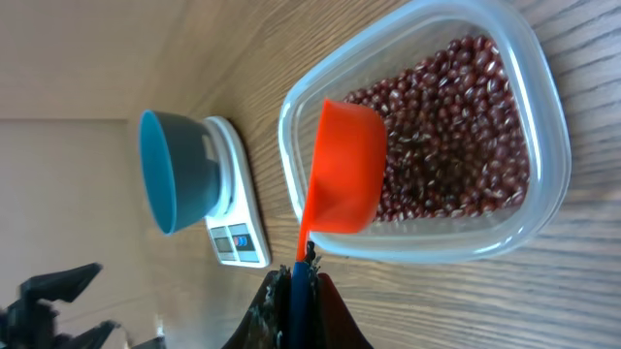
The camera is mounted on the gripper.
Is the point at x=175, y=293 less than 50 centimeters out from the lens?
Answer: no
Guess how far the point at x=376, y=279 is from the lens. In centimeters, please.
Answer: 27.2 centimeters or so.
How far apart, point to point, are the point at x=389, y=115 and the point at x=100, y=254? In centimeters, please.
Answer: I get 113.9 centimeters.
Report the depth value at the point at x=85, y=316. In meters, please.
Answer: Looks like 0.972 meters.
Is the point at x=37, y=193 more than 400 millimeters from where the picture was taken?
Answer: yes
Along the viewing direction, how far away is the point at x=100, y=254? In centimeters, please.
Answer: I'd say 102.1 centimeters.
